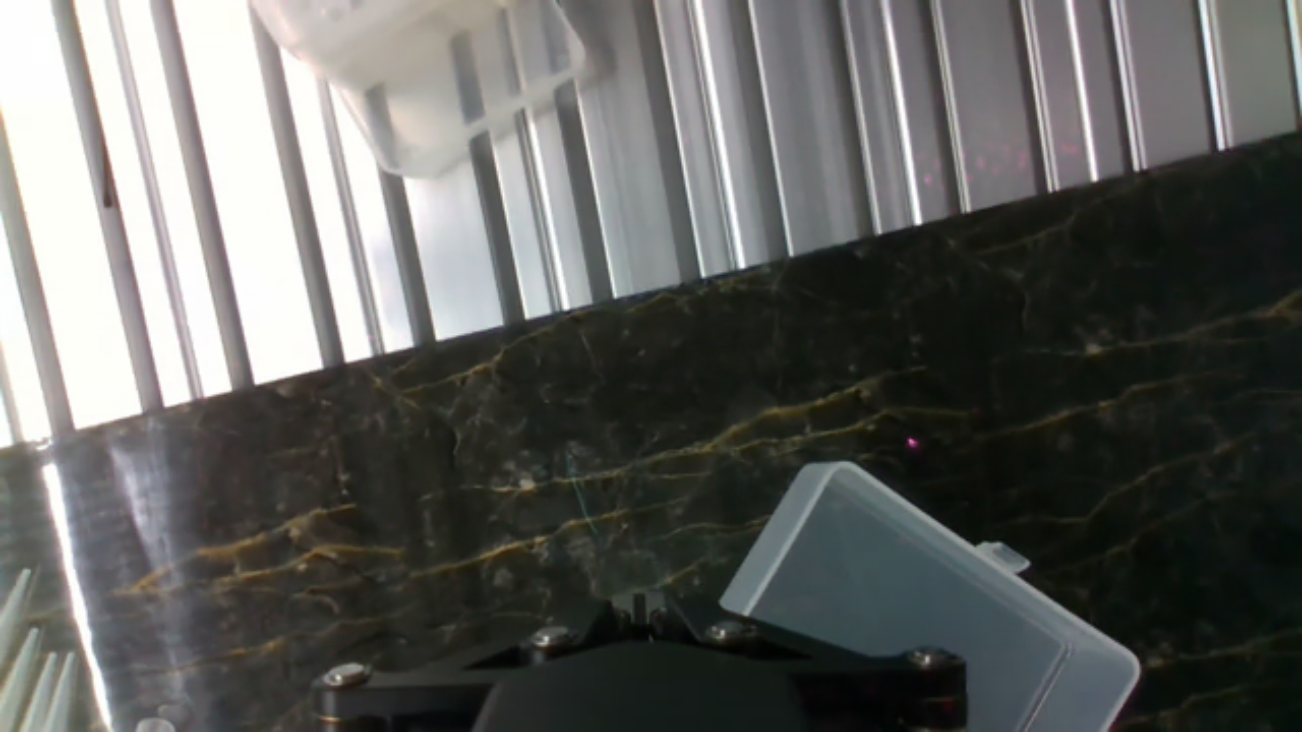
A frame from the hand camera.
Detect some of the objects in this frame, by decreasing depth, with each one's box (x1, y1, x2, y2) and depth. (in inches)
1. clear plastic container: [250, 0, 586, 177], 15.4 in
2. clear plastic container: [722, 464, 1139, 732], 11.8 in

